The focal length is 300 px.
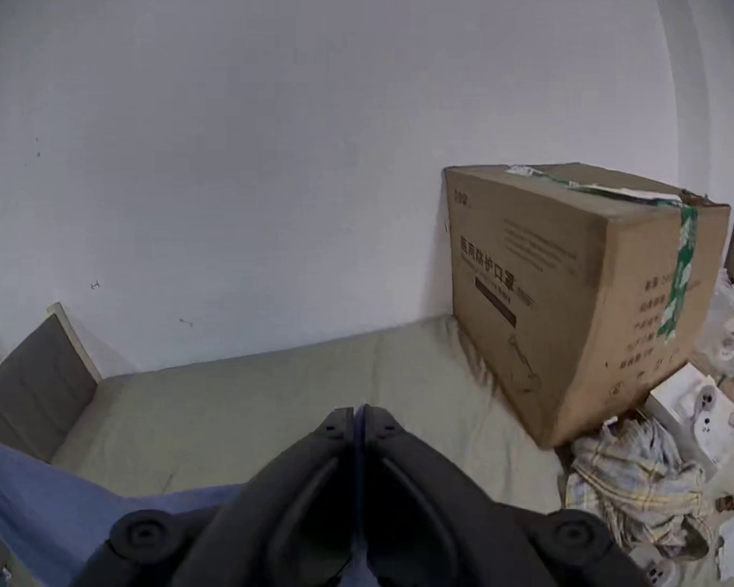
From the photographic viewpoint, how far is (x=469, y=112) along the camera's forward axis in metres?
0.742

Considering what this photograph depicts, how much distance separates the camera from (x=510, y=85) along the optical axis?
2.316ft

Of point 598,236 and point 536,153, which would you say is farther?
point 536,153

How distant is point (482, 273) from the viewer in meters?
0.742

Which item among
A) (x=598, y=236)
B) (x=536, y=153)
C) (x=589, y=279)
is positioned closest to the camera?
(x=598, y=236)

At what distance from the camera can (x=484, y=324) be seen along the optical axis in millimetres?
784

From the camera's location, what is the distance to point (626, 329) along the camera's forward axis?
1.274 feet

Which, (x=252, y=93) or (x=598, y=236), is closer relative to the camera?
(x=598, y=236)

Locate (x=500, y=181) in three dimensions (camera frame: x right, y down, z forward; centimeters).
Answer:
(27.9, -23.1, 56.4)

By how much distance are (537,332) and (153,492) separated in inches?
37.02

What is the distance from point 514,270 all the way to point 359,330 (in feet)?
1.878

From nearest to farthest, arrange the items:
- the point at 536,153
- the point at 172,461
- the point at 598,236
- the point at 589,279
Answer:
the point at 598,236 → the point at 589,279 → the point at 172,461 → the point at 536,153

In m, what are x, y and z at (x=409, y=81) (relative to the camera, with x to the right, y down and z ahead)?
(0.119, -0.576, 0.689)

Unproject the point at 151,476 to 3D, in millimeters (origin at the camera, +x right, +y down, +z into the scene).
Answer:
(-550, 476, 554)

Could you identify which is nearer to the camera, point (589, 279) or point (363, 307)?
point (589, 279)

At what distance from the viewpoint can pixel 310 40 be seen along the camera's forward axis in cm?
60.7

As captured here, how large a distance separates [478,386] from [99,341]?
141.0cm

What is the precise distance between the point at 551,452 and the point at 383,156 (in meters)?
0.839

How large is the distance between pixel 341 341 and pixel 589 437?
0.770 meters

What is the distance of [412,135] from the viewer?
76.1cm

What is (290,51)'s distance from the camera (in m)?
0.616

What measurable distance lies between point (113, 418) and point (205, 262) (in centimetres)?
65.5

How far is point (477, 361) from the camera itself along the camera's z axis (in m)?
0.809
